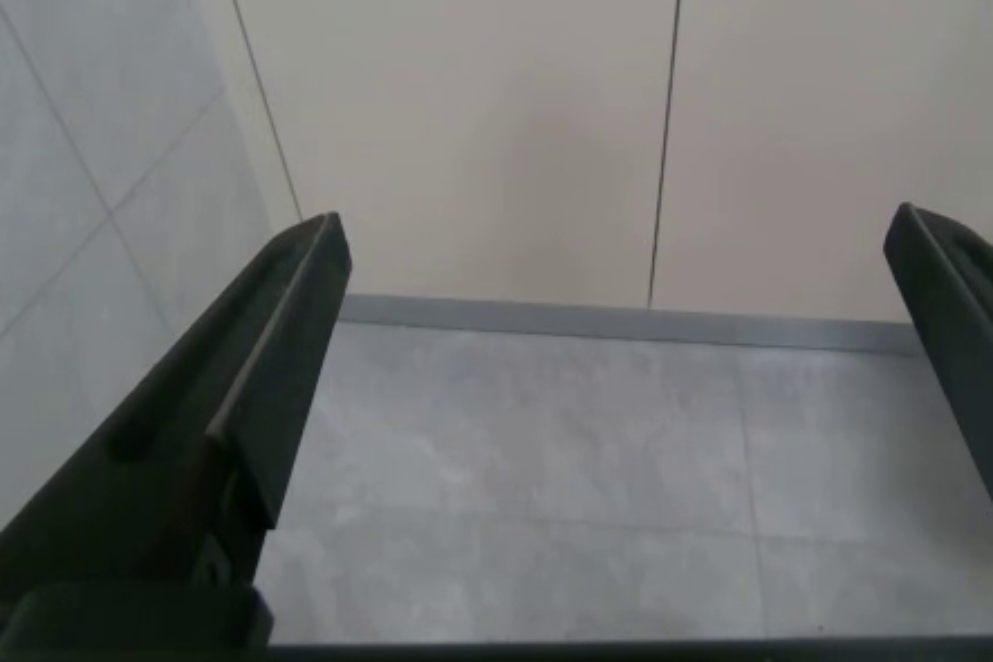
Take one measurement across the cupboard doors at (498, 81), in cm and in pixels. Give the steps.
Actual size ≈ 39.1 cm
Opposite edges: (261, 81), (669, 81)
Size in pixels = 669 - 261 = 408 px
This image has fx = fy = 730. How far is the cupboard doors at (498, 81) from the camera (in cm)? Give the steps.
Depth = focal length * actual size / size in pixels = 730 * 39.1 / 408 = 70.0 cm
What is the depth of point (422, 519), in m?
0.809
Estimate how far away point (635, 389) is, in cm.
94.7
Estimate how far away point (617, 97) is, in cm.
69.6
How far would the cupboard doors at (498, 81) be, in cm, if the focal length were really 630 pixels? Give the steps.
Depth = focal length * actual size / size in pixels = 630 * 39.1 / 408 = 60.4 cm
